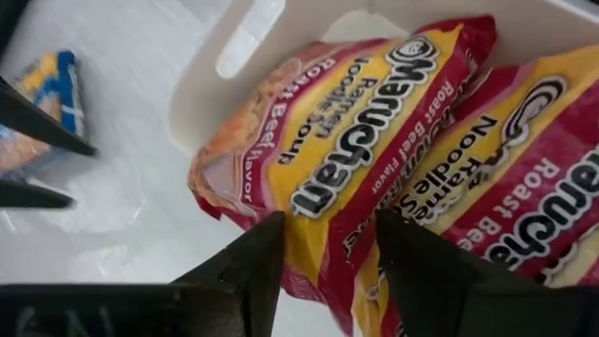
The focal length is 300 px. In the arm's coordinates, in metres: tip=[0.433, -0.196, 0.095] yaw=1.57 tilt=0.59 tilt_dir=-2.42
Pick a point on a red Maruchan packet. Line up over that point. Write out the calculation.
Red Maruchan packet: pixel (333, 126)
Spot straight below the gripper: (329, 221)
Offset right in the picture ~ 0.000 m
Offset up in the picture ~ 0.036 m
Picture right, in the arm's axes = (cos(yaw), sin(yaw)) = (cos(1.57), sin(1.57)) = (0.001, 1.000)
Picture up, in the arm's axes = (-sin(yaw), cos(yaw)) = (-1.000, 0.001)
Move = offset right * picture right + offset up * picture up = 0.000 * (0.001, 1.000) + 0.036 * (-1.000, 0.001) = (-0.036, 0.000) m
New position = tip + move = (0.433, -0.196) + (-0.036, 0.000) = (0.397, -0.196) m
Length of the move = sqrt((-0.036)**2 + 0.000**2) = 0.036 m
Already lined up (within 0.02 m)? 0.036 >= 0.02, so no
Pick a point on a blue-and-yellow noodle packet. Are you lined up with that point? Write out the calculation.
Blue-and-yellow noodle packet: pixel (47, 80)
Spot straight below the gripper: (329, 221)
Offset right in the picture ~ -0.301 m
Offset up in the picture ~ 0.117 m
Picture right, in the arm's axes = (cos(yaw), sin(yaw)) = (cos(1.57), sin(1.57)) = (0.001, 1.000)
Picture up, in the arm's axes = (-sin(yaw), cos(yaw)) = (-1.000, 0.001)
Move = offset right * picture right + offset up * picture up = -0.301 * (0.001, 1.000) + 0.117 * (-1.000, 0.001) = (-0.117, -0.301) m
New position = tip + move = (0.433, -0.196) + (-0.117, -0.301) = (0.316, -0.497) m
Length of the move = sqrt((-0.117)**2 + (-0.301)**2) = 0.323 m
Lined up (within 0.02 m)? 0.323 >= 0.02, so no
